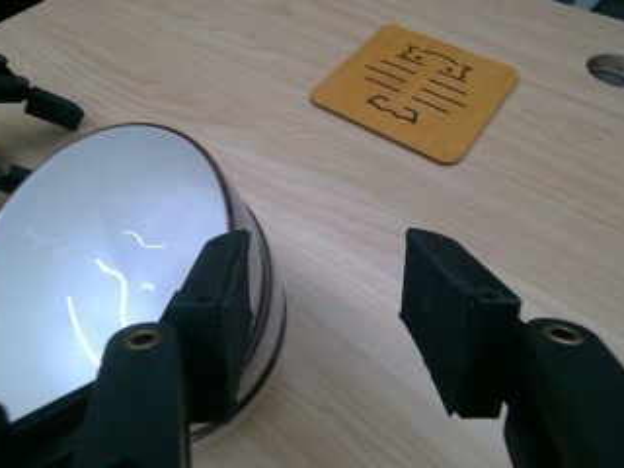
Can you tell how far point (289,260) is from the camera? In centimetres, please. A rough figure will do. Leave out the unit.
28

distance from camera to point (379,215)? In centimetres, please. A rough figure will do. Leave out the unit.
30

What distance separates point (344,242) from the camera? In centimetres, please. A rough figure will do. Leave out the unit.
29

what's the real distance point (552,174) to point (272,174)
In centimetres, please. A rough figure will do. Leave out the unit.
21

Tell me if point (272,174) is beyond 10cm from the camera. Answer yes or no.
yes

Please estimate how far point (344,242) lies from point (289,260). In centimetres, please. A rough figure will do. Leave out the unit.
4

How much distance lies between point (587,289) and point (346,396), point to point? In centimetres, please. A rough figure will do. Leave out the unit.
17

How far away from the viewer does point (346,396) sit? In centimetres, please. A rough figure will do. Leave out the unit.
24

